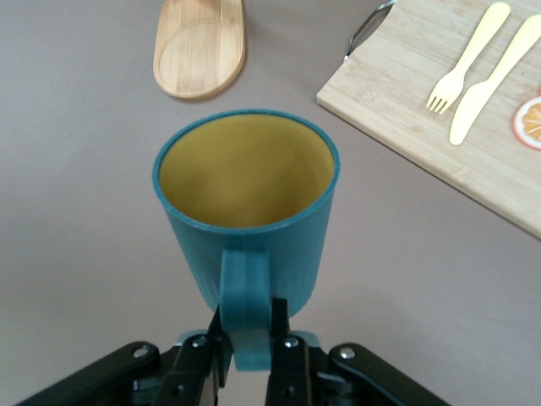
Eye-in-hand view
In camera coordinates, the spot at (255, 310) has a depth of 11.5 cm.
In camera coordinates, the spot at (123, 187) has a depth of 43.8 cm.
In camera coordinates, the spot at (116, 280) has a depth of 40.2 cm.
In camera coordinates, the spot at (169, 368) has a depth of 11.1 cm.
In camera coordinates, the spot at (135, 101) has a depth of 47.6 cm.
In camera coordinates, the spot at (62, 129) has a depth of 49.2 cm.
